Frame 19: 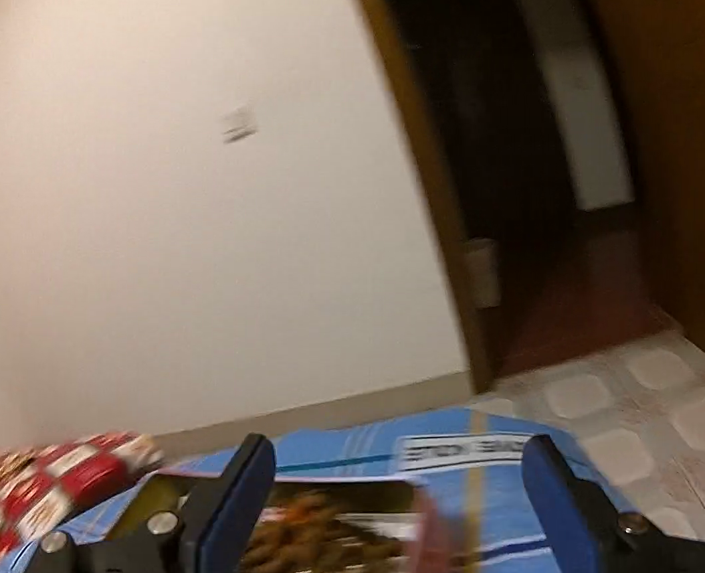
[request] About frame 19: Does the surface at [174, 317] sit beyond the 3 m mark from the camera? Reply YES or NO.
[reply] NO
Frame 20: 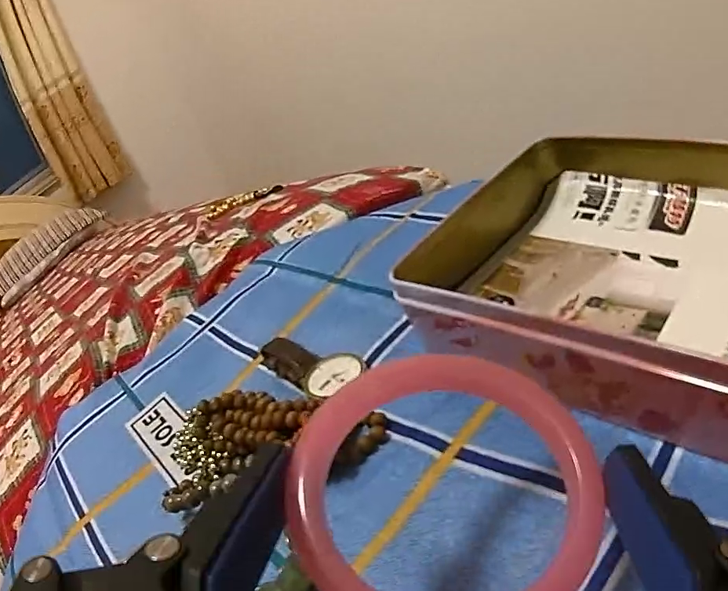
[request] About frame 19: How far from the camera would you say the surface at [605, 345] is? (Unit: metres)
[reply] 1.24 m
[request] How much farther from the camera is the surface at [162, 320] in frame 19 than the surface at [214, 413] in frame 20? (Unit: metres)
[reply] 1.12 m
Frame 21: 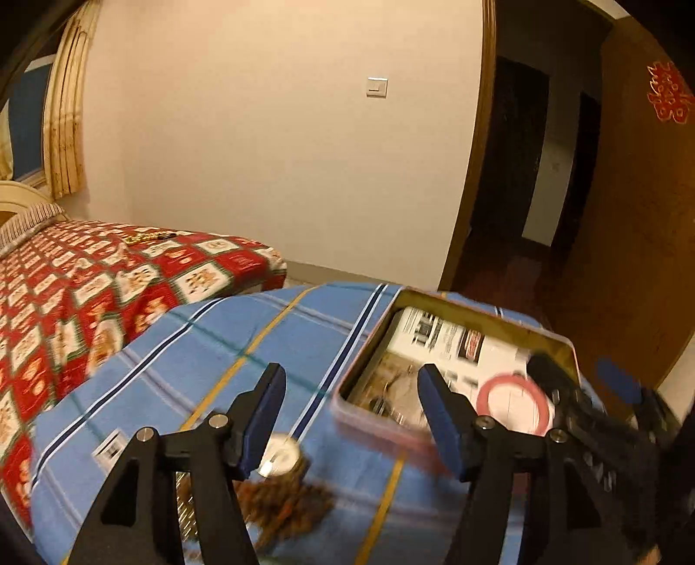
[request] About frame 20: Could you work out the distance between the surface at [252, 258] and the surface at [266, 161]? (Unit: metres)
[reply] 1.72 m
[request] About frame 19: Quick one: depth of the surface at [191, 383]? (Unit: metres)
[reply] 1.43 m
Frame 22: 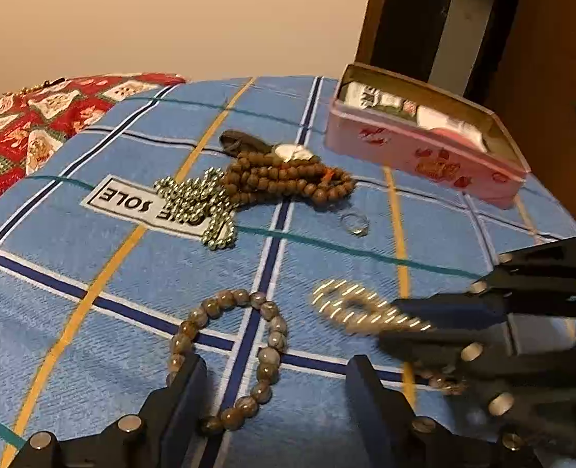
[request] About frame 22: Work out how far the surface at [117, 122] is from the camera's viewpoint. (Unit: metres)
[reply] 0.25 m
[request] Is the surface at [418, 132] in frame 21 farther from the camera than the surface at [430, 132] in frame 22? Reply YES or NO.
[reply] YES
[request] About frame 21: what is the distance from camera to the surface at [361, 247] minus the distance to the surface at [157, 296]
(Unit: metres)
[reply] 1.02 m
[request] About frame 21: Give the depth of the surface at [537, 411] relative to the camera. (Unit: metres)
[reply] 0.19 m
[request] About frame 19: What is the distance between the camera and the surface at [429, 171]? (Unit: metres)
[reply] 1.10 m
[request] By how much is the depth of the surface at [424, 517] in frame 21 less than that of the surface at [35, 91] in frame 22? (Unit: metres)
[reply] 0.28 m
